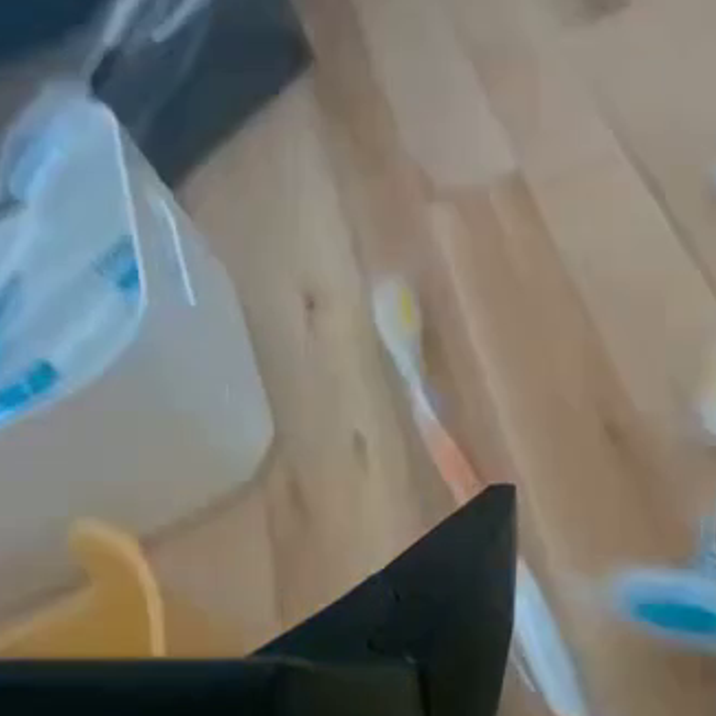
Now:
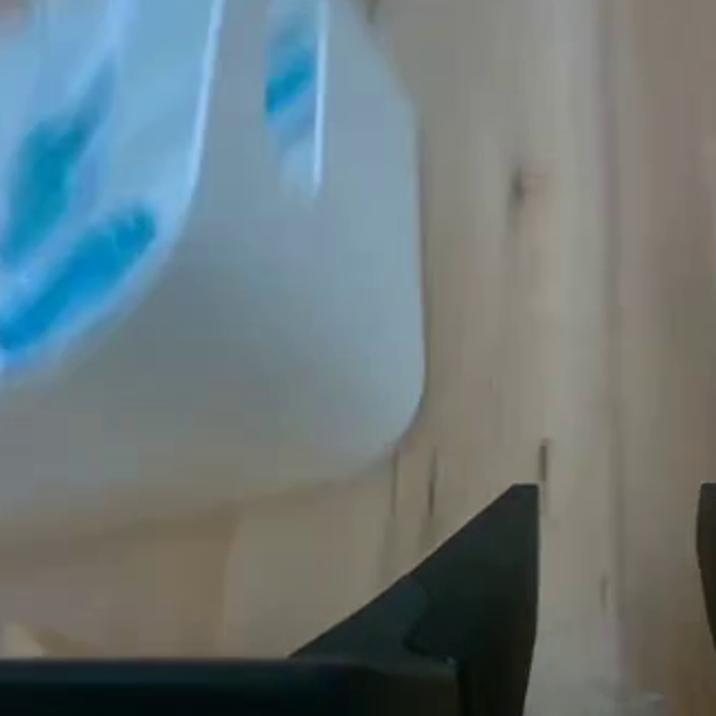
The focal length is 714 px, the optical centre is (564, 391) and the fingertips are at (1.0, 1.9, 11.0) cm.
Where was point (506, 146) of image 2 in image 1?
[296, 277]
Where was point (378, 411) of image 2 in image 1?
[243, 447]
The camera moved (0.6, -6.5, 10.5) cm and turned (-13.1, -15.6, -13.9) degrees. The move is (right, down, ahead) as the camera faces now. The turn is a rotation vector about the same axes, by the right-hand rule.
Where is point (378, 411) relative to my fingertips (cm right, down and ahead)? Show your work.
Same point in image 1: (243, 447)
Lens distortion: small
With the camera's turn undone = (243, 447) rotated by (13.1, 15.6, 13.9) degrees = (467, 234)
Disparity in y = 234 - 411 = -177 px
Pixels from centre = 234 - 391 = -157 px
Depth = (focal length × move down - pixels from centre × move ahead) / disparity = (714 × (-6.5) - (-157) × 10.5) / (-177) = (-4641 - (-1648.5)) / (-177) = -2992.5 / (-177) = 16.9 cm
Right of the camera = (x - centre x) × depth / focal length = (378 - 564) × 16.9 / 714 = -4.4 cm
Down from the camera = (y - centre y) × depth / focal length = (411 - 391) × 16.9 / 714 = 0.5 cm
From the fingertips = (right, down, depth) - fingertips = (-4.4, 0.5, 16.9) - (1.0, 1.9, 11.0) = (-5.4, -1.4, 5.9) cm
Is that point where the fingertips would close? no
